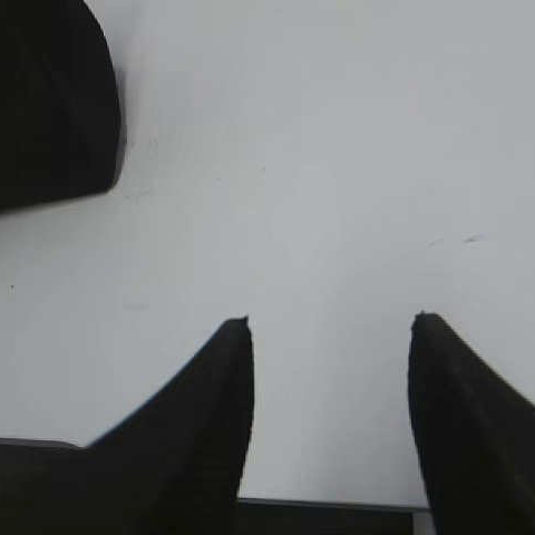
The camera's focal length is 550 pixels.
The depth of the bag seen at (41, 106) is 344 mm.
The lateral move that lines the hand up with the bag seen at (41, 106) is 177 mm left.
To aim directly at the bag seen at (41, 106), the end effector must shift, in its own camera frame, up.
